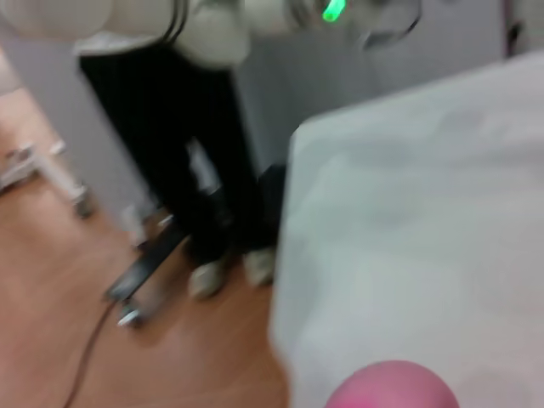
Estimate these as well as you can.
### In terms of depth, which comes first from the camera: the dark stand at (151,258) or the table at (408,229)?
table

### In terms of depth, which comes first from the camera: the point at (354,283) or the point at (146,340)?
point at (354,283)

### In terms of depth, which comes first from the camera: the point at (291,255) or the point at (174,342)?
point at (291,255)

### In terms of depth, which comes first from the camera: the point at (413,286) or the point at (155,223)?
point at (413,286)

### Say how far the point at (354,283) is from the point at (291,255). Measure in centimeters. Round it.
9

